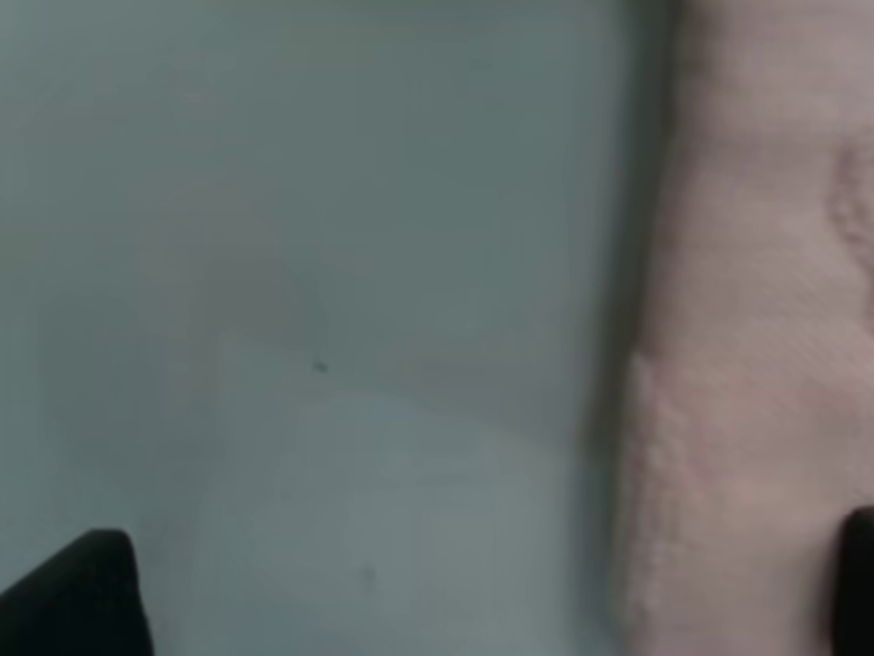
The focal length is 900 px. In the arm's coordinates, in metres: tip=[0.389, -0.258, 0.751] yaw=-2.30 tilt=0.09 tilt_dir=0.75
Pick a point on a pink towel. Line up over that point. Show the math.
Pink towel: at (786, 369)
Where the gripper would land: (493, 496)
Error right in the picture ≈ 0.035 m
Error up in the picture ≈ 0.025 m
Picture right, in the arm's axes = (cos(yaw), sin(yaw)) = (cos(-2.30), sin(-2.30)) = (-0.666, -0.746)
Picture up, in the arm's axes = (-sin(yaw), cos(yaw)) = (0.746, -0.666)
Move = error right × picture right + error up × picture up = 0.035 × (-0.666, -0.746) + 0.025 × (0.746, -0.666) = (-0.005, -0.043) m
Goal = tip + move = (0.389, -0.258) + (-0.005, -0.043) = (0.384, -0.301) m
Distance to move = √((-0.005)² + (-0.043)²) = 0.043 m
Lined up already (within 0.02 m)? 0.043 ≥ 0.02, so no
